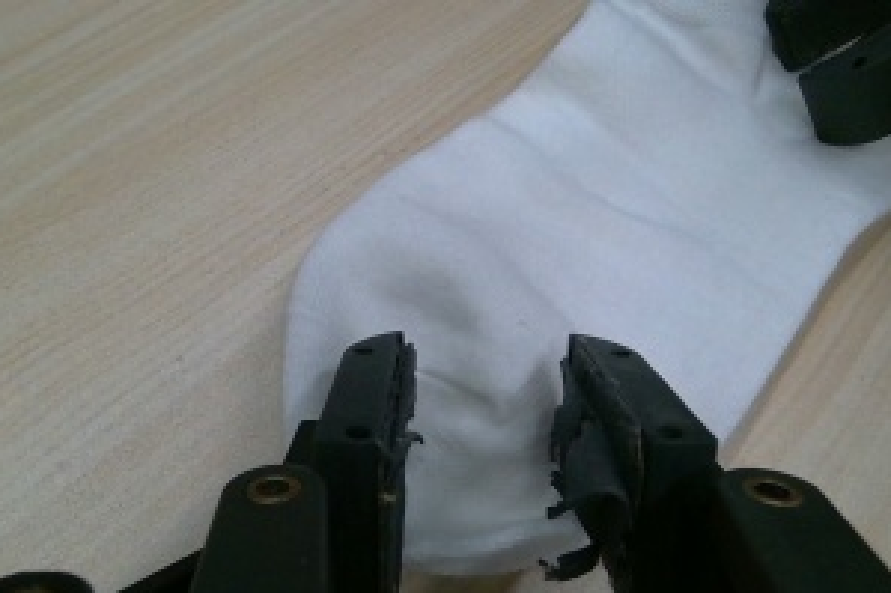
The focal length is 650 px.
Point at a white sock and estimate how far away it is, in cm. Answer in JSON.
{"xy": [636, 213], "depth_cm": 14.0}
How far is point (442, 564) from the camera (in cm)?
9.6
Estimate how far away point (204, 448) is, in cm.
11.2
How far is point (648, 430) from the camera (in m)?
0.07
